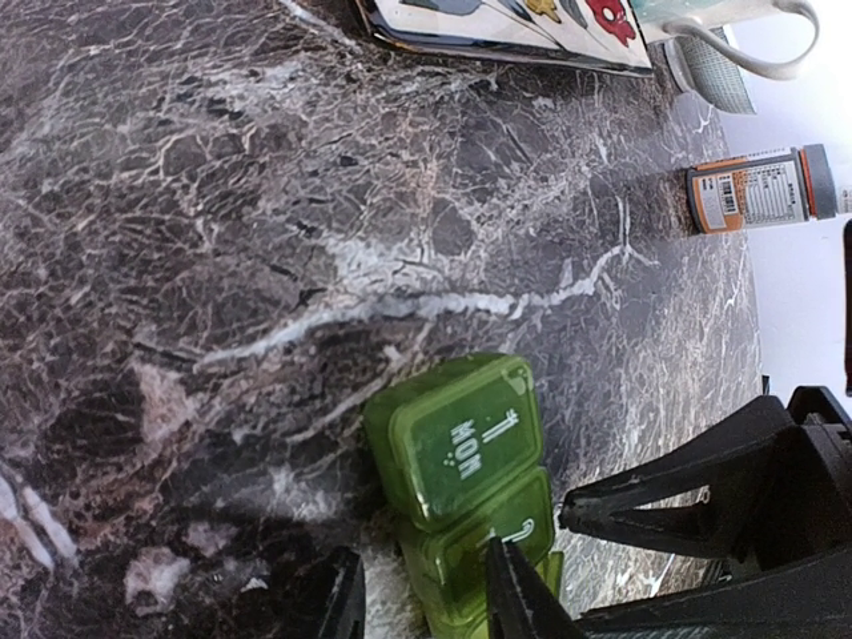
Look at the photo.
- Moving left or right — which one takes the gripper away from the flowered plate @ (590, 33)?
- left
- Taking the flowered plate @ (590, 33) as the fixed target, in which direction, right or left, must the small green pill box @ (454, 433) travel within the frame?
- right
- To be placed on the small green pill box @ (454, 433), does the flowered plate @ (590, 33) have to go down or up in the frame?
- down
- To get to the flowered plate @ (590, 33), which way along the depth axis does the small green pill box @ (454, 433) move, closer to the camera or farther from it?
- farther
